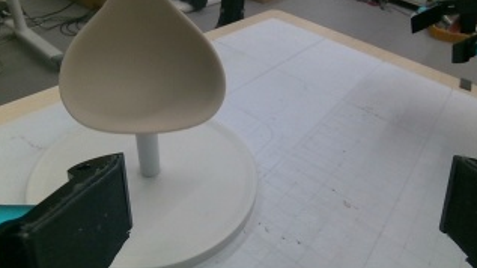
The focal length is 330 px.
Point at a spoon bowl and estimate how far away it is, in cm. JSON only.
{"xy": [139, 74], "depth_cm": 21.4}
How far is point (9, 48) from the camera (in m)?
1.62
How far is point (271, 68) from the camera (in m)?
0.53
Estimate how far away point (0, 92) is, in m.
1.36
